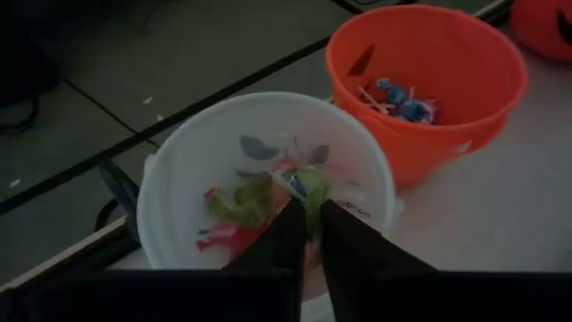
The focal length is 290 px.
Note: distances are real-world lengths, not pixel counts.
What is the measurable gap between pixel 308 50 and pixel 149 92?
0.956 m

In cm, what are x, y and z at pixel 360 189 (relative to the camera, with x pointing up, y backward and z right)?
(-1.6, -18.1, 4.5)

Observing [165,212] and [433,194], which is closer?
[165,212]

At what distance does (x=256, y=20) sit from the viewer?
1.954 m

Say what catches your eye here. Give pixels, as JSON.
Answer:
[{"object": "white bucket", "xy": [264, 179]}, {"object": "green-wrapped candy", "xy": [311, 190]}]

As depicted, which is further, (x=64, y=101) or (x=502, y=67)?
(x=64, y=101)

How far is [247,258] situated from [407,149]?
17.9cm

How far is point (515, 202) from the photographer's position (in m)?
0.273

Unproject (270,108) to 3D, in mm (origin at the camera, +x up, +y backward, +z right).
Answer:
(40, -211, -13)

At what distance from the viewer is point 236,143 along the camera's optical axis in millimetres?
217

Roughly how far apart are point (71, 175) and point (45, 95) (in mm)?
674

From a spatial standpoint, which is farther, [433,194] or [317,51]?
[317,51]

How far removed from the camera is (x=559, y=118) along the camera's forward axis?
1.062 feet

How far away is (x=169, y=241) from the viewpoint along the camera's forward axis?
0.580 feet

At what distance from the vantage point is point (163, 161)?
7.21 inches

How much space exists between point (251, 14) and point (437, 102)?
6.588 ft

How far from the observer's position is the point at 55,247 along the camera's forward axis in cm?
116.2

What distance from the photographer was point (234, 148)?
0.218 metres
